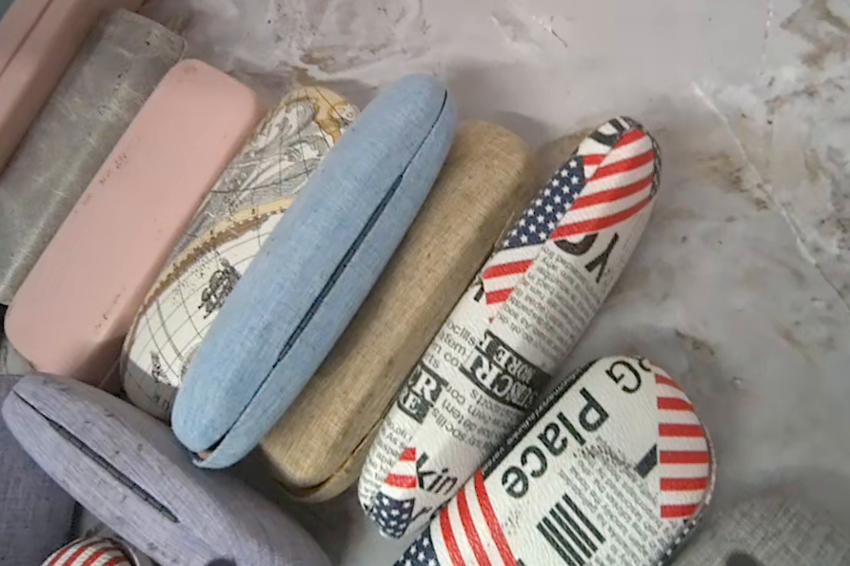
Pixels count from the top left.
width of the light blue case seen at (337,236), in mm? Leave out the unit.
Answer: 40
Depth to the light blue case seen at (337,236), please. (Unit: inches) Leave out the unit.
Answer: 9.0
